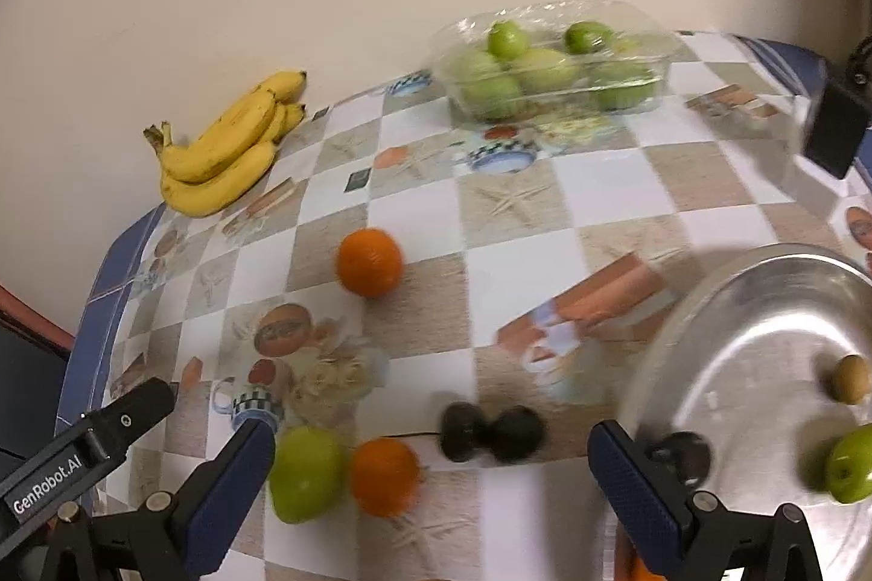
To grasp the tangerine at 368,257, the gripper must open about 38 mm.
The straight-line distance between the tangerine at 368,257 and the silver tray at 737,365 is 203 mm.
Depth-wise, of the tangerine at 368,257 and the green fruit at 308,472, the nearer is the green fruit.
